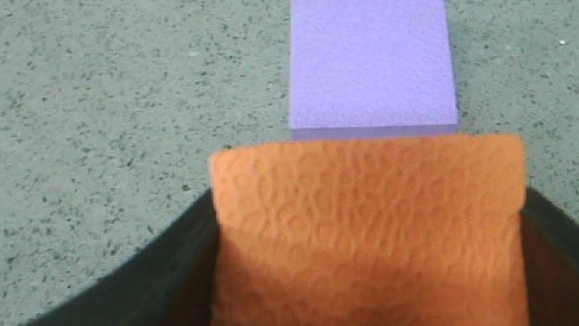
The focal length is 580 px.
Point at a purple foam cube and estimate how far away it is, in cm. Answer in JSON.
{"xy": [372, 68], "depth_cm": 21.6}
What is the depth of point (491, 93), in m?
0.279
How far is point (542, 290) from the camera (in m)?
0.094
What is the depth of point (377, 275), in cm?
9.8
